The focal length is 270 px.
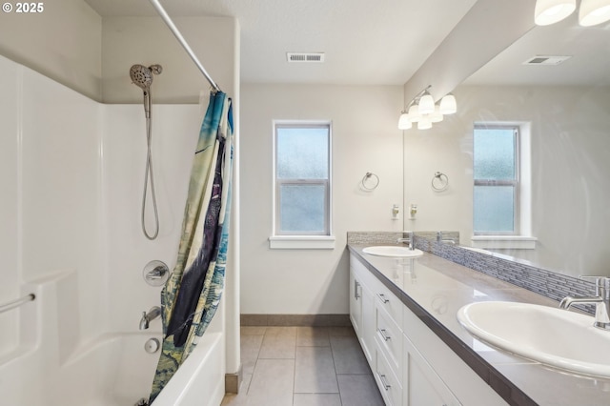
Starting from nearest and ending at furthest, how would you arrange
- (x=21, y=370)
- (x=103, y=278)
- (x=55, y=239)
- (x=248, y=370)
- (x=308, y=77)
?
1. (x=21, y=370)
2. (x=55, y=239)
3. (x=103, y=278)
4. (x=248, y=370)
5. (x=308, y=77)

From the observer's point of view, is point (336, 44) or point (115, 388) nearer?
point (115, 388)

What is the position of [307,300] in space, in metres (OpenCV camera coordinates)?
(0.02, 1.00, 2.77)

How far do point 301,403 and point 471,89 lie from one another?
2.33 metres

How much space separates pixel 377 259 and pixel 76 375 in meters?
1.93

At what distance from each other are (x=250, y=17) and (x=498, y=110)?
1.66 m

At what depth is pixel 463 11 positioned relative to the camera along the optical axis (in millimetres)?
1773

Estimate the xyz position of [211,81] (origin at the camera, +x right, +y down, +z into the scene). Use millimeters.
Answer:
(-539, -698, 1550)

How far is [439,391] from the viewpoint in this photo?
0.98 meters

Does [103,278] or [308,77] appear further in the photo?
[308,77]

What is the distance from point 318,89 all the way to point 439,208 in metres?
1.65

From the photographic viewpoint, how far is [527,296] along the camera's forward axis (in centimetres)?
121

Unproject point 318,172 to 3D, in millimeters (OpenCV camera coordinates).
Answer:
(149, -325, 2920)

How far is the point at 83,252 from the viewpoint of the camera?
1.60m

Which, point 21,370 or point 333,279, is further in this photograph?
point 333,279

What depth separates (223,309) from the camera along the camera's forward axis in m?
1.75

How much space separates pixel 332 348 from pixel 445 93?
2306 mm

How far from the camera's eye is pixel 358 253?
7.51 ft

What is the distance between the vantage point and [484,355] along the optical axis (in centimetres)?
75

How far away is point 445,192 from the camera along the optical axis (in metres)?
2.17

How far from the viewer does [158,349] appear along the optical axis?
1600 mm

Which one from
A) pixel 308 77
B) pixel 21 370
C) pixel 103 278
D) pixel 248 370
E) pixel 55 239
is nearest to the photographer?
pixel 21 370

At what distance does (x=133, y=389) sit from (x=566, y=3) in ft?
9.28
